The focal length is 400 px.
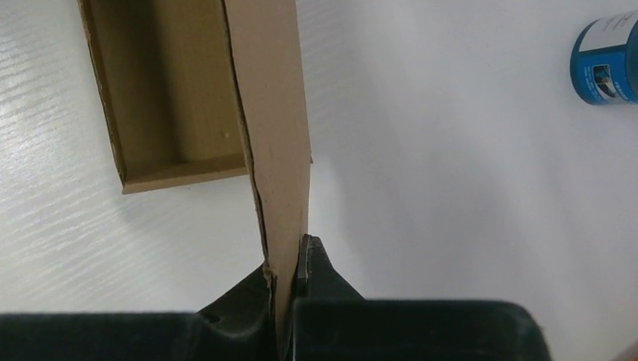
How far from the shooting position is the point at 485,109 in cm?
28.4

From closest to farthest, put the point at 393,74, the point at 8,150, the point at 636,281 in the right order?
the point at 8,150, the point at 393,74, the point at 636,281

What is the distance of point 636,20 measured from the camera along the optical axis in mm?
258

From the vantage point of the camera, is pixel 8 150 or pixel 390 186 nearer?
pixel 8 150

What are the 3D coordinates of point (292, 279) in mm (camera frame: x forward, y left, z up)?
(97, 6, -24)

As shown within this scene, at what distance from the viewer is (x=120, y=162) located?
218mm

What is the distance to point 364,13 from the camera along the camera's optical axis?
9.78 inches

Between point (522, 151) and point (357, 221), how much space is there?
0.453ft

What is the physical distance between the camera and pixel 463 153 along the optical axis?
0.285 metres

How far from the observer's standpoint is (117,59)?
0.699 feet

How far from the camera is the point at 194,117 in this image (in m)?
0.230

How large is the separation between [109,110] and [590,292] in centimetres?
39.5

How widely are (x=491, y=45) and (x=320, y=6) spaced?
0.407ft

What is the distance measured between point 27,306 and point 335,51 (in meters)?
0.230

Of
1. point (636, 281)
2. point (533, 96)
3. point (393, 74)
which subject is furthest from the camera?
point (636, 281)

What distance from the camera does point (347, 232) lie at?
26.9 centimetres

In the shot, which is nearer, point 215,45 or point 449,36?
point 215,45

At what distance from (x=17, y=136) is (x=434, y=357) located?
0.244 meters

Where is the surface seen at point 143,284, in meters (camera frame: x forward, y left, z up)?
(0.237, 0.105, -0.062)

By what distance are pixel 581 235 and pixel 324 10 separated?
275 millimetres

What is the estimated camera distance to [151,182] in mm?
219

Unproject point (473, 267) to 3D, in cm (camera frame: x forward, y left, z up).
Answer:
(30.3, -11.7, -6.6)

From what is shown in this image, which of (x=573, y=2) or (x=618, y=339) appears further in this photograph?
(x=618, y=339)
